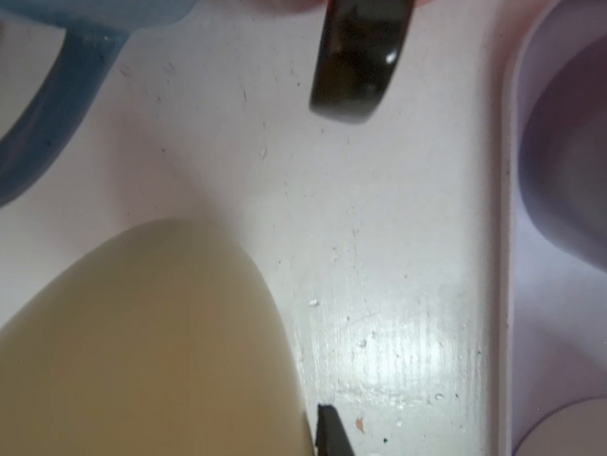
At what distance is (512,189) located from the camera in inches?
5.65

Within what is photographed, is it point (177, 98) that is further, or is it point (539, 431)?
point (539, 431)

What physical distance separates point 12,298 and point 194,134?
108 mm

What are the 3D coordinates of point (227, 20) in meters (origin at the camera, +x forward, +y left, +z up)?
(0.134, 0.028, 0.072)

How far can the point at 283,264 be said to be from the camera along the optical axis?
0.158 m

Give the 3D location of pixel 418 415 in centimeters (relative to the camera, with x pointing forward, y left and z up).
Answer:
(17.7, -5.5, -8.3)

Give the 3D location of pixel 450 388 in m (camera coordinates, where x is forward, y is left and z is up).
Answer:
(0.173, -0.068, -0.069)

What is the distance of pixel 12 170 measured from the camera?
0.090 meters

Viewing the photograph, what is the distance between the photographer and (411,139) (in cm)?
14.4

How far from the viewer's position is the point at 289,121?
5.63 inches

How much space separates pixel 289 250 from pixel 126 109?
8.3 centimetres

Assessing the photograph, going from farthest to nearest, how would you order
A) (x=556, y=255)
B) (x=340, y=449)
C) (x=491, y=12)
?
1. (x=556, y=255)
2. (x=491, y=12)
3. (x=340, y=449)

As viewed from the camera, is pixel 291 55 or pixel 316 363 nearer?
pixel 291 55

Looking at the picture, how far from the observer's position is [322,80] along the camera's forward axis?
0.073 m

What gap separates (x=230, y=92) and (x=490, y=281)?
0.131 metres

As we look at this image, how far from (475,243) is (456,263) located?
0.037 ft

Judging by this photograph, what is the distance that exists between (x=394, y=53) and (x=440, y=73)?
0.082m

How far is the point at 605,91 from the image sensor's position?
11.6cm

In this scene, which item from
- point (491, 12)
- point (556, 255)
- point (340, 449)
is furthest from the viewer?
point (556, 255)

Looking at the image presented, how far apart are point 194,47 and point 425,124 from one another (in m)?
0.093

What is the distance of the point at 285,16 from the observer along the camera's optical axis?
13.4 centimetres

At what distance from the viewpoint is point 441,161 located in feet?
0.481

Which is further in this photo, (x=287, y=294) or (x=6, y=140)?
(x=287, y=294)
